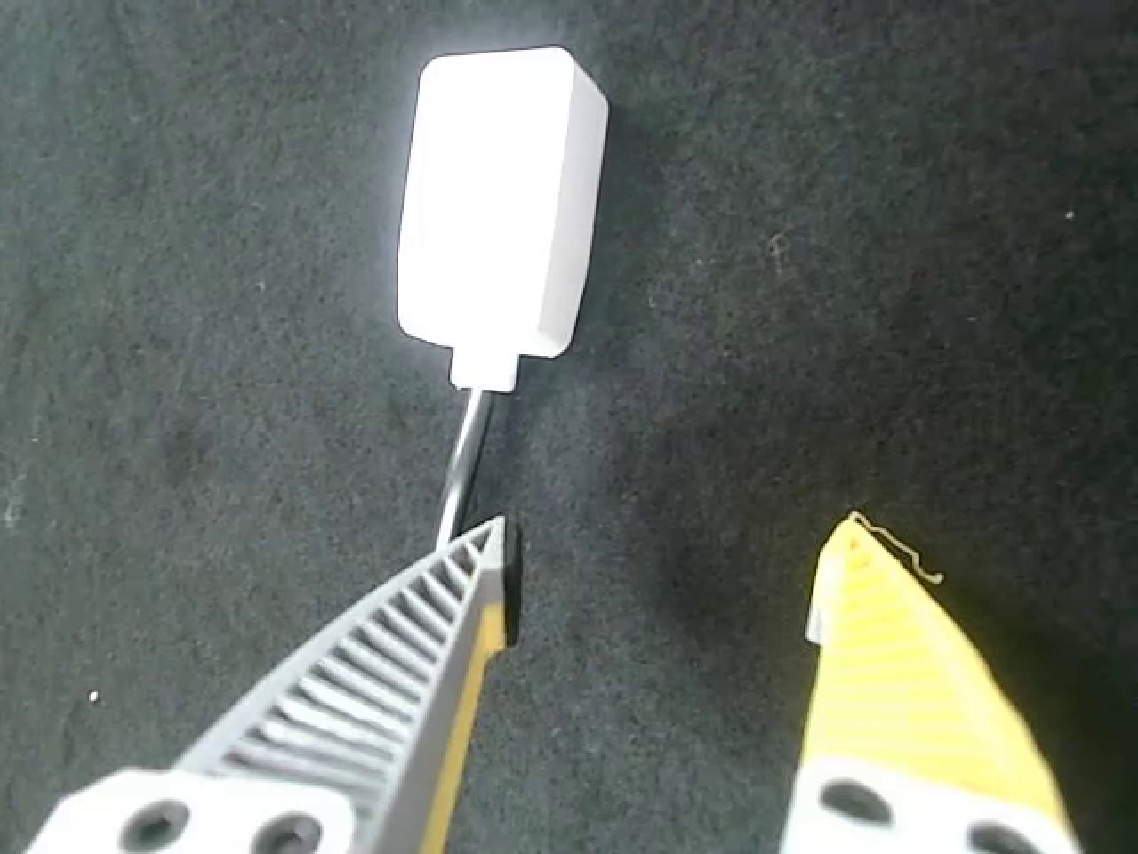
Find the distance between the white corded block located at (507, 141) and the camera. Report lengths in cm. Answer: 13.6cm
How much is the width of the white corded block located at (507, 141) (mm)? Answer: 34mm
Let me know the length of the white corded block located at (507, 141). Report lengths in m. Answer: 0.058m
